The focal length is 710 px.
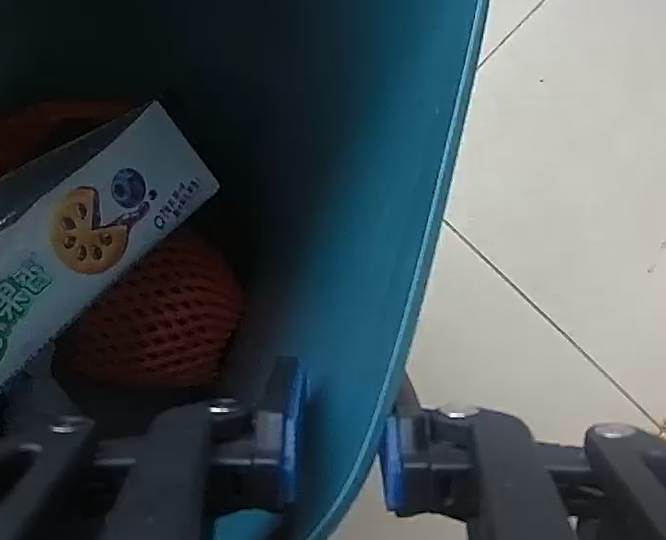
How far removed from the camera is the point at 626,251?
0.476m

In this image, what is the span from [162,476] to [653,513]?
2.07 inches

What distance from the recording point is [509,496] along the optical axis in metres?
0.074

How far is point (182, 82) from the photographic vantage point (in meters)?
0.264

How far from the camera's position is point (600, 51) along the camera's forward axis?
0.530 metres

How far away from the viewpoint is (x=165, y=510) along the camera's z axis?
0.070 m

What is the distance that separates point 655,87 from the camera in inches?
21.16

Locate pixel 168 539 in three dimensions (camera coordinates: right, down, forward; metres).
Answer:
(-0.016, 0.026, 0.065)

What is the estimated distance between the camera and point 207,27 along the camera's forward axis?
23.8cm

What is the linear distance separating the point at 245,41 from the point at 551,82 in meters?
0.333

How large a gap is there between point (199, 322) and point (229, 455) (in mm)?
207

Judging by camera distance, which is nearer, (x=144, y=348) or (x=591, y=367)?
(x=144, y=348)

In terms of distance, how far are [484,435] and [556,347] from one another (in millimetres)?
365

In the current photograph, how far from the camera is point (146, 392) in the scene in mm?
300

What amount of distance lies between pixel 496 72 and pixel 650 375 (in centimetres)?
23.4

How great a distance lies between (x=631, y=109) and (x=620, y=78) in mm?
28

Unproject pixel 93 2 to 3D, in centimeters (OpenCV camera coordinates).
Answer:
(-8.7, -9.5, 24.1)

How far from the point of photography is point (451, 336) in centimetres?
41.7

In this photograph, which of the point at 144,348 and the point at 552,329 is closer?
the point at 144,348

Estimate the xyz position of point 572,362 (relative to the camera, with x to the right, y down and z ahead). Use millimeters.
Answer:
(148, 59, 437)
